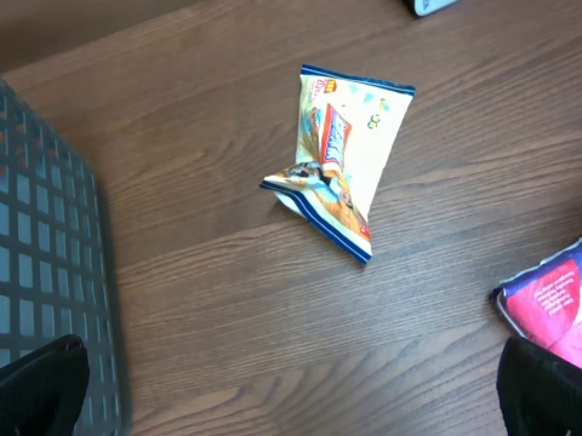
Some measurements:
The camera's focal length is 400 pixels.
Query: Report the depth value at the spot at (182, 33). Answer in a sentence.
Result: The estimated depth of the spot at (182, 33) from the camera is 576 mm.
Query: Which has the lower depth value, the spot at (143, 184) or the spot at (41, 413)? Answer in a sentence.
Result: Of the two, the spot at (143, 184) and the spot at (41, 413), the one nearest the camera is the spot at (41, 413).
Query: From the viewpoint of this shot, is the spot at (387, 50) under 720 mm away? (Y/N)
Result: Y
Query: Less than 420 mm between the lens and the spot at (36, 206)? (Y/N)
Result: Y
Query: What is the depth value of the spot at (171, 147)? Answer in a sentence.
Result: The camera sees the spot at (171, 147) at a depth of 511 mm.
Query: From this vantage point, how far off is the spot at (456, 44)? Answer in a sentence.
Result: The distance from the camera to the spot at (456, 44) comes out to 488 mm.
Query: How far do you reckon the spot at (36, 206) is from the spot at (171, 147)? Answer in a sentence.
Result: The spot at (36, 206) and the spot at (171, 147) sit about 206 mm from each other.
